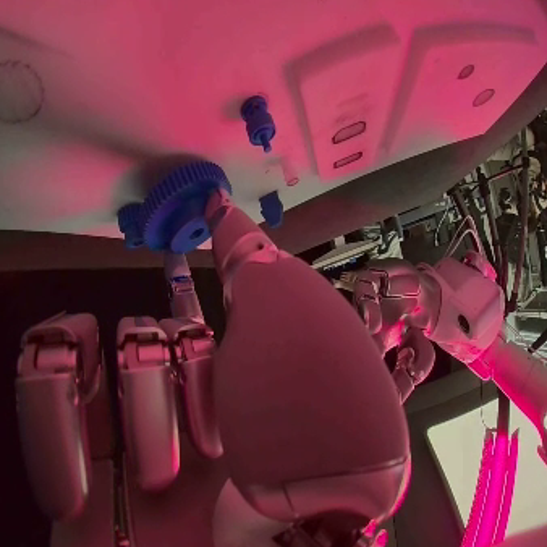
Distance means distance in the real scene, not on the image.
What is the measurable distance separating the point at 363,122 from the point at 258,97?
0.072 m

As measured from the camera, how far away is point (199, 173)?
0.113m

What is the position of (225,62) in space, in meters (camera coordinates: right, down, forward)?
(-0.015, -0.066, 0.069)

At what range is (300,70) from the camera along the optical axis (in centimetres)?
8.2

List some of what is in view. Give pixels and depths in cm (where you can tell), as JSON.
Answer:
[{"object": "gear", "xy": [182, 207]}, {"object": "small blue peg", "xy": [258, 120], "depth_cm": 9.4}]

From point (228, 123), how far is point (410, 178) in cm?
30.7

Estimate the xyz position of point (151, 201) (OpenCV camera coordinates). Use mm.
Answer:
(-64, -32, 103)

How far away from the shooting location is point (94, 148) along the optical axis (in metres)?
0.070

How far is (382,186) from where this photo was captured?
0.301m

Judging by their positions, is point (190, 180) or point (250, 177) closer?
point (190, 180)

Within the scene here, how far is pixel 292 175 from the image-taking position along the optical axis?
0.151 metres

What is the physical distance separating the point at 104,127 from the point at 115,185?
41 millimetres

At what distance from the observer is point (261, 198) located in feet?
0.659

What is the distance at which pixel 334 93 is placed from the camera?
9.5 cm

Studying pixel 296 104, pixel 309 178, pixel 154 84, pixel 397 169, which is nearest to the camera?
pixel 154 84

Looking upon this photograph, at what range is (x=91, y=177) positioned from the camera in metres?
0.083

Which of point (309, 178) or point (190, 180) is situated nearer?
point (190, 180)

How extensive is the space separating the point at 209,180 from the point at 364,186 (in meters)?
0.234
